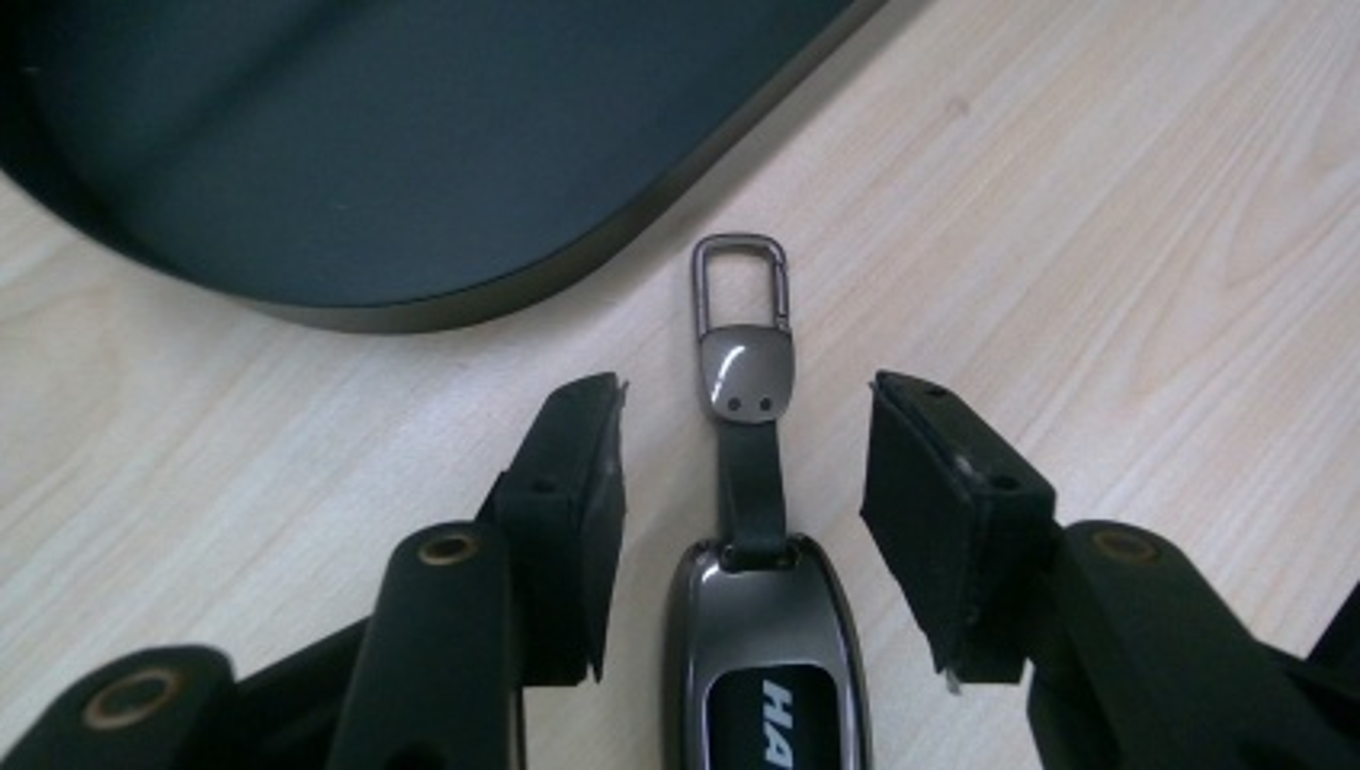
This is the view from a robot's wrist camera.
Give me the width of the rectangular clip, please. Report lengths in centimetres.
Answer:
2.1cm.
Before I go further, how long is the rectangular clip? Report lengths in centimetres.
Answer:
4.2cm.
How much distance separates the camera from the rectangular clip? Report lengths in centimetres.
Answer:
15.9cm.
